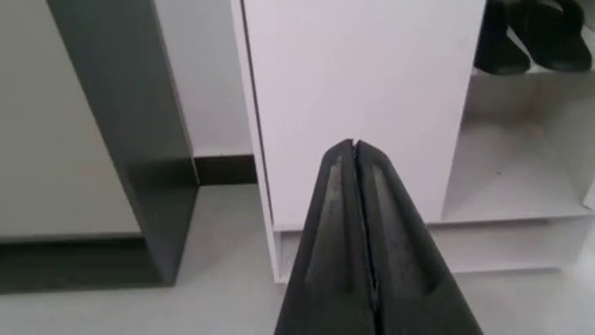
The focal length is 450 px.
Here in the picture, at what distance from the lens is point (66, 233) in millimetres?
665

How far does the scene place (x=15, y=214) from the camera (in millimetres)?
642

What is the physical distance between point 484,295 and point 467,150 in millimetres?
241

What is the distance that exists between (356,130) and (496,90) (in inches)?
15.93

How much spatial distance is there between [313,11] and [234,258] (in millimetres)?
482

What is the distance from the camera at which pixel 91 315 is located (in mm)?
727

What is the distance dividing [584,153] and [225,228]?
24.20 inches

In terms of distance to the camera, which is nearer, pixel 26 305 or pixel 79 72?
pixel 79 72

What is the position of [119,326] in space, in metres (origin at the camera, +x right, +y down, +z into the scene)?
(-0.278, 0.248, 0.710)

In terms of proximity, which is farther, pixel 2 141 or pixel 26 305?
pixel 26 305

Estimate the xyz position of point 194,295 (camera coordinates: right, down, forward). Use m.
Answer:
(-0.167, 0.211, 0.742)

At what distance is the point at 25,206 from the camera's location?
0.63 m

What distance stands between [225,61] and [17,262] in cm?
48.3

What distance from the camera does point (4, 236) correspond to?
67.0cm

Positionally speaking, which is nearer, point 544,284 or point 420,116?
point 420,116

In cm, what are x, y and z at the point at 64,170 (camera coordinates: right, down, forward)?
(-30.0, 0.4, 59.2)

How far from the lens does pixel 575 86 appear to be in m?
0.68

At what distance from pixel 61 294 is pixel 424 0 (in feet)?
2.35

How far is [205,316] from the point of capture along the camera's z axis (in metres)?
0.71

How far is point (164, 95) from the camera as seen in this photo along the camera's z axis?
764mm

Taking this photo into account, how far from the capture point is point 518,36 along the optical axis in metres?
0.62
